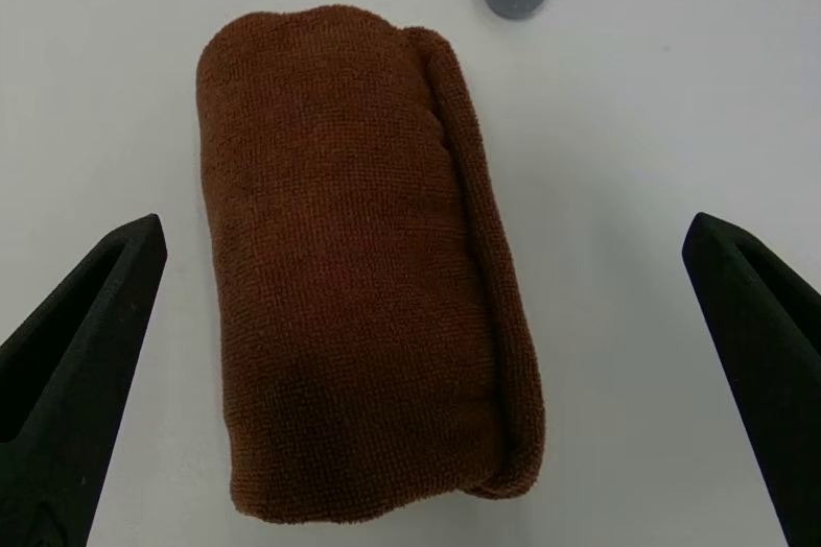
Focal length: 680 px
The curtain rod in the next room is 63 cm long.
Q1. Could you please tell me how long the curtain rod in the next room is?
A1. 63 cm long

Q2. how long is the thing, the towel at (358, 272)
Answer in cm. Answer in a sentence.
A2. A ruler laid along the towel at (358, 272) would read about 12.9 centimeters.

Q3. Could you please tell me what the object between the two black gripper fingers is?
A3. It is a brown towel.

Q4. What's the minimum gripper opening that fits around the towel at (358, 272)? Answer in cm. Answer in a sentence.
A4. The towel at (358, 272) is approximately 7.4 centimeters in width.

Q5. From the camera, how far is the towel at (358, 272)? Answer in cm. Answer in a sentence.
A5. The depth of the towel at (358, 272) is 15.7 centimeters.

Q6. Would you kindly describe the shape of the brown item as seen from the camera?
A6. It is roughly rectangular with rounded corners.

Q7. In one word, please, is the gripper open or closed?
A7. Open

